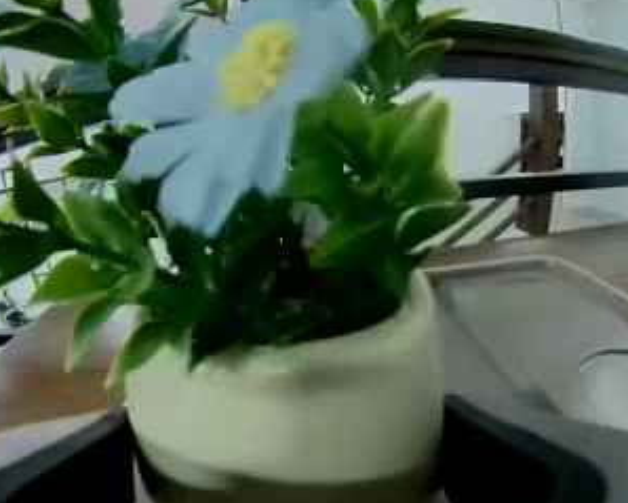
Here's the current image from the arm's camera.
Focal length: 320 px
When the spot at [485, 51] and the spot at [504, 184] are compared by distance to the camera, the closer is the spot at [485, 51].
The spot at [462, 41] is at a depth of 14 inches.
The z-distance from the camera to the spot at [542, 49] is 15 inches.
